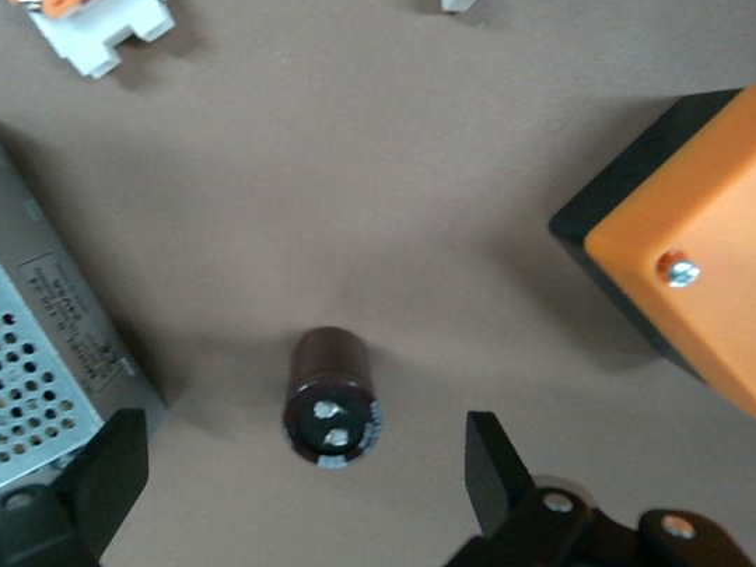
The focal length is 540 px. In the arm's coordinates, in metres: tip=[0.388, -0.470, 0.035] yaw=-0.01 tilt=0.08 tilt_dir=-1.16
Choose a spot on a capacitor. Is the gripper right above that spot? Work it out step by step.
Capacitor: at (335, 396)
Where the gripper would land: (306, 442)
Offset right in the picture ≈ 0.009 m
Offset up in the picture ≈ 0.014 m
Picture right, in the arm's axes = (cos(yaw), sin(yaw)) = (cos(-0.01), sin(-0.01)) = (1.000, -0.010)
Picture up, in the arm's axes = (-sin(yaw), cos(yaw)) = (0.010, 1.000)
Move = offset right * picture right + offset up * picture up = 0.009 * (1.000, -0.010) + 0.014 * (0.010, 1.000) = (0.009, 0.014) m
Goal = tip + move = (0.388, -0.470) + (0.009, 0.014) = (0.397, -0.456) m
Distance to move = sqrt(0.009^2 + 0.014^2) = 0.017 m
Lined up (within 0.02 m)? 0.017 < 0.02, so yes
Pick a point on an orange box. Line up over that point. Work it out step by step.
Orange box: at (695, 258)
Where the gripper would land: (306, 442)
Offset right in the picture ≈ 0.101 m
Offset up in the picture ≈ 0.058 m
Picture right, in the arm's axes = (cos(yaw), sin(yaw)) = (cos(-0.01), sin(-0.01)) = (1.000, -0.010)
Picture up, in the arm's axes = (-sin(yaw), cos(yaw)) = (0.010, 1.000)
Move = offset right * picture right + offset up * picture up = 0.101 * (1.000, -0.010) + 0.058 * (0.010, 1.000) = (0.102, 0.057) m
Goal = tip + move = (0.388, -0.470) + (0.102, 0.057) = (0.490, -0.413) m
Distance to move = sqrt(0.102^2 + 0.057^2) = 0.117 m
Lined up to begin with (within 0.02 m)? 0.117 >= 0.02, so no
